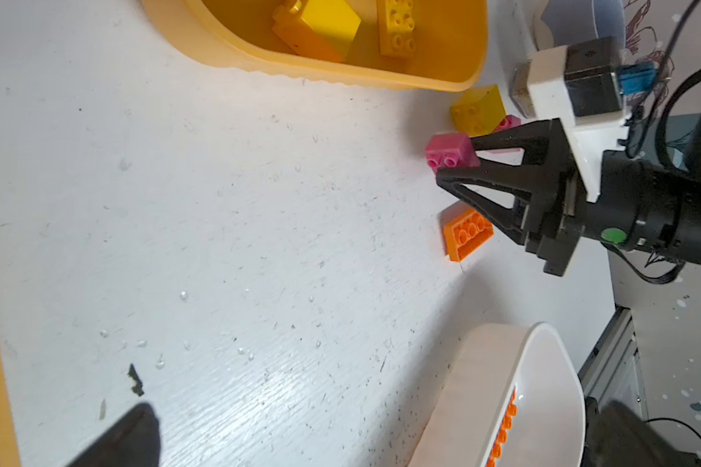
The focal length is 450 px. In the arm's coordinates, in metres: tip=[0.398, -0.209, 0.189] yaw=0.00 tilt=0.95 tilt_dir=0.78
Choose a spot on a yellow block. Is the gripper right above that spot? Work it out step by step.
Yellow block: at (314, 21)
Going straight down, the gripper lands at: (115, 322)
Error right in the image ≈ 0.082 m
Error up in the image ≈ 0.155 m
Image right, in the arm's axes = (cos(yaw), sin(yaw)) = (cos(0.00), sin(0.00)) = (1.000, 0.000)
Image up, in the arm's axes = (-sin(yaw), cos(yaw)) = (0.000, 1.000)
Move = error right · image right + error up · image up = 0.082 · (1.000, 0.000) + 0.155 · (0.000, 1.000) = (0.082, 0.155) m
Target = tip + move = (0.398, -0.209) + (0.082, 0.155) = (0.480, -0.054) m
Length of the move = √(0.082² + 0.155²) = 0.175 m
Lined up (within 0.02 m)? 0.175 ≥ 0.02, so no
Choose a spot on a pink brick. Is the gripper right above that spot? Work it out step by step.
Pink brick: at (451, 151)
Going straight down, the gripper lands at: (115, 322)
Error right in the image ≈ 0.203 m
Error up in the image ≈ 0.096 m
Image right, in the arm's axes = (cos(yaw), sin(yaw)) = (cos(0.00), sin(0.00)) = (1.000, 0.000)
Image up, in the arm's axes = (-sin(yaw), cos(yaw)) = (0.000, 1.000)
Move = error right · image right + error up · image up = 0.203 · (1.000, 0.000) + 0.096 · (0.000, 1.000) = (0.203, 0.096) m
Target = tip + move = (0.398, -0.209) + (0.203, 0.096) = (0.601, -0.113) m
Length of the move = √(0.203² + 0.096²) = 0.225 m
Lined up (within 0.02 m)? 0.225 ≥ 0.02, so no
